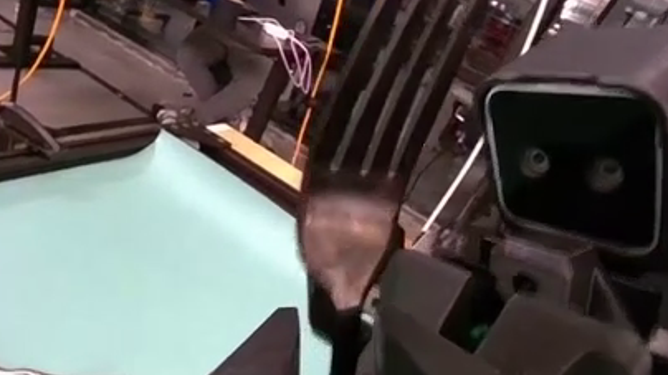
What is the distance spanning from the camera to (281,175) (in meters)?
0.658

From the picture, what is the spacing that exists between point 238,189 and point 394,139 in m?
0.459

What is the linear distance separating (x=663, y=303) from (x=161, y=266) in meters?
0.338

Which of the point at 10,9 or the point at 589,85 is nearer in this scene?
the point at 589,85

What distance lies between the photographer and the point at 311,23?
2.177m

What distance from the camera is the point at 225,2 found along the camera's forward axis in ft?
6.481

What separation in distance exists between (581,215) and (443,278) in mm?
42

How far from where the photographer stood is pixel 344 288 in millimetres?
112

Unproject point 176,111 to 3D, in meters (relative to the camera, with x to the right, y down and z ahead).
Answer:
(-0.876, -0.419, 2.934)

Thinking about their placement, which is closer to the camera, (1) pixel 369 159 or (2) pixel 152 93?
(1) pixel 369 159

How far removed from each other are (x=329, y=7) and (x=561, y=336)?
230.7 centimetres

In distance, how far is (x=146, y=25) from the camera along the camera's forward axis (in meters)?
3.450

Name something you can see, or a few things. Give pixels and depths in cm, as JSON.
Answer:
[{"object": "single dark fork", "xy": [371, 180], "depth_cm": 11.8}]

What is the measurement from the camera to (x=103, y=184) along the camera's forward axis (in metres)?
0.462

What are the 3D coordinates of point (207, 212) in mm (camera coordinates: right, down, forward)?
(-121, 24, 501)

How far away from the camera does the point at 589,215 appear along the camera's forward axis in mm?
149

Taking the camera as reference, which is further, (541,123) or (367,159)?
(541,123)

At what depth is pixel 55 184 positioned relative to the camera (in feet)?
1.407
